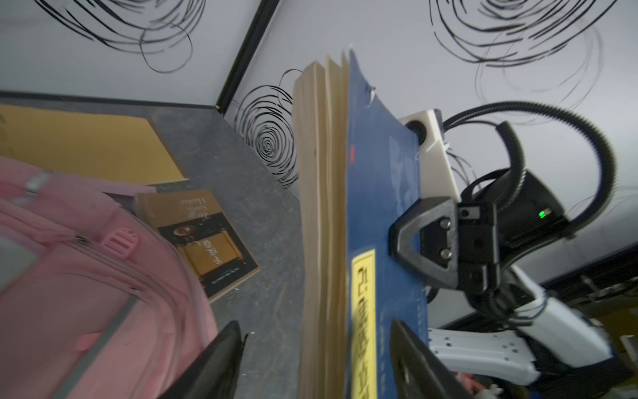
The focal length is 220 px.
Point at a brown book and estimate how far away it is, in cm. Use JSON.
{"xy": [204, 238], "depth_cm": 42.3}
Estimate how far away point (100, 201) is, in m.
0.311
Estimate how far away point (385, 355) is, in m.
0.124
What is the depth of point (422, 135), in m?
0.194
